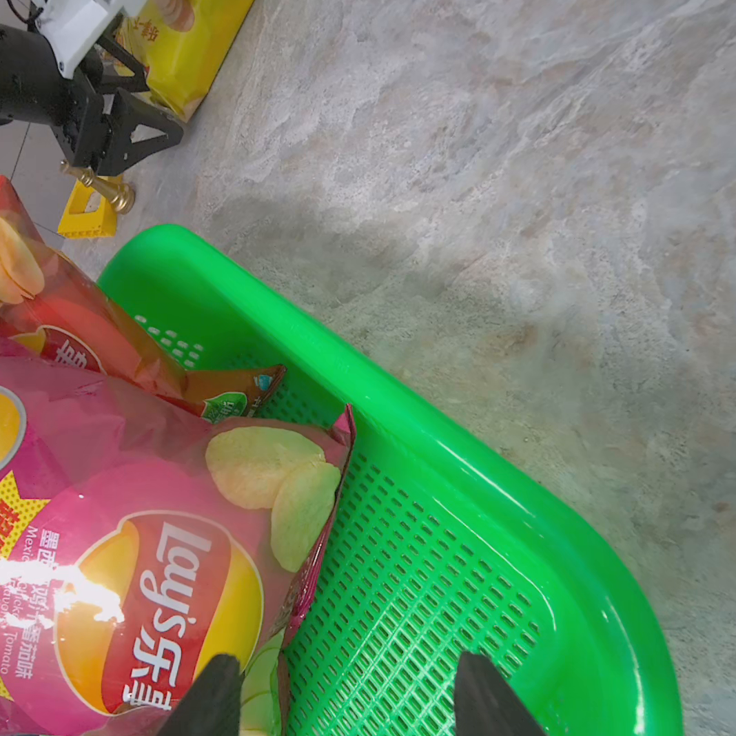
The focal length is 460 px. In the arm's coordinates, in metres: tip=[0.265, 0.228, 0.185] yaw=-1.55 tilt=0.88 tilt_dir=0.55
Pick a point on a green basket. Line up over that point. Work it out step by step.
Green basket: at (465, 561)
Where the gripper would land: (524, 598)
Gap right in the picture ≈ -0.029 m
Gap up in the picture ≈ 0.016 m
Picture right, in the arm's axes = (cos(yaw), sin(yaw)) = (cos(-1.55), sin(-1.55)) = (0.021, -1.000)
Picture up, in the arm's axes = (-sin(yaw), cos(yaw)) = (1.000, 0.021)
Move = gap right × picture right + gap up × picture up = -0.029 × (0.021, -1.000) + 0.016 × (1.000, 0.021) = (0.015, 0.029) m
New position = tip + move = (0.265, 0.228) + (0.015, 0.029) = (0.280, 0.257) m
Distance to move = √(0.015² + 0.029²) = 0.033 m
Lined up before moving (within 0.02 m)? 0.033 ≥ 0.02, so no
